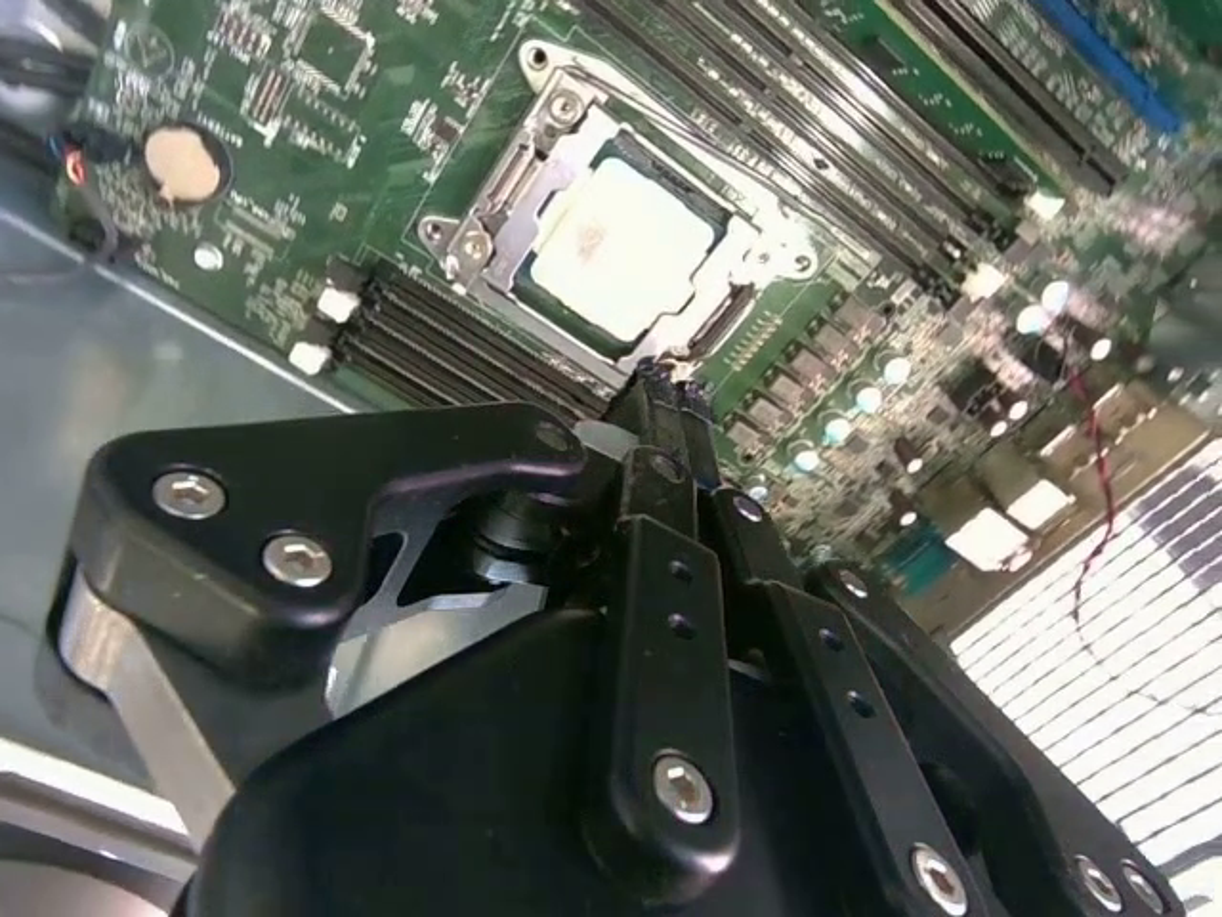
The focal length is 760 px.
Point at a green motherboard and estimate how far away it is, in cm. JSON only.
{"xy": [948, 167], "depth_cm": 20.9}
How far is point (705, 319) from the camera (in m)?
0.229
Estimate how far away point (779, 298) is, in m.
0.231
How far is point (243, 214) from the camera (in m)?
0.220
